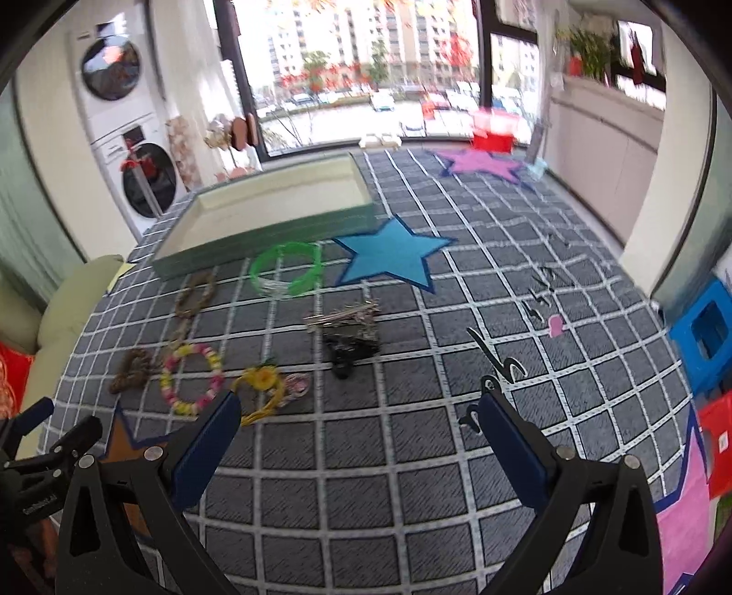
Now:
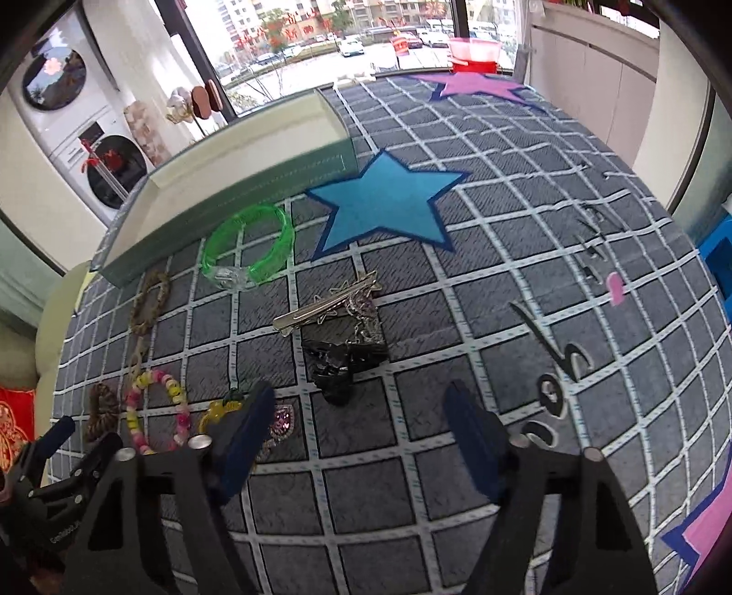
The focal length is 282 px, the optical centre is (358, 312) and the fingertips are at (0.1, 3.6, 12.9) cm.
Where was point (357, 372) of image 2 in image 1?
[356, 359]
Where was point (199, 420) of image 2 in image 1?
[231, 382]
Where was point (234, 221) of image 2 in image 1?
[275, 250]
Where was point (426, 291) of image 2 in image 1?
[410, 315]
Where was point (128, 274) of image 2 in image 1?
[175, 272]
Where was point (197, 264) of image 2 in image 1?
[242, 276]
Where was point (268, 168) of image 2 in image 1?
[306, 216]
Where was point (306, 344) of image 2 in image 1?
[324, 338]
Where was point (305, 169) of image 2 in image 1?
[335, 222]
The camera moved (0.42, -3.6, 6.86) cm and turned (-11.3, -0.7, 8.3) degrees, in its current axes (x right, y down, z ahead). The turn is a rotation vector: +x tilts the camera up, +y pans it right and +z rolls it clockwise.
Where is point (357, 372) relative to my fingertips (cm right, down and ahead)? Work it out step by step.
In image 1: (356, 359)
Lens distortion: small
Corrected for the turn = (356, 359) rotated by (11.3, 0.7, -8.3) degrees = (362, 303)
Shift in y = 303 - 372 = -69 px
Pixels from centre = 303 - 312 = -9 px
Depth = (focal length * move down - pixels from centre * move ahead) / shift = (282 * (-3.6) - (-9) * 6.86) / (-69) = (-1015.2 - (-61.74)) / (-69) = -953.46 / (-69) = 13.8 cm
Right of the camera = (x - centre x) * depth / focal length = (357 - 358) * 13.8 / 282 = 0.0 cm
Down from the camera = (y - centre y) * depth / focal length = (372 - 312) * 13.8 / 282 = 2.9 cm
Offset = (right, down, depth) - fingertips = (0.0, 2.9, 13.8) - (0.1, 3.6, 12.9) = (-0.1, -0.7, 0.9) cm
Would the fingertips close on that exact spot? maybe
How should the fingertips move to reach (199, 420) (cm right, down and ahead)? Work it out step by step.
In image 1: (231, 382)
Lens distortion: too large to triangulate
Depth by eye: about 14.0 cm
Right of the camera: about -9.5 cm
Down from the camera: about 6.4 cm
Offset = (right, down, depth) - fingertips = (-9.5, 6.4, 14.0) - (0.1, 3.6, 12.9) = (-9.6, 2.8, 1.1) cm
Would the fingertips close on that exact spot? no
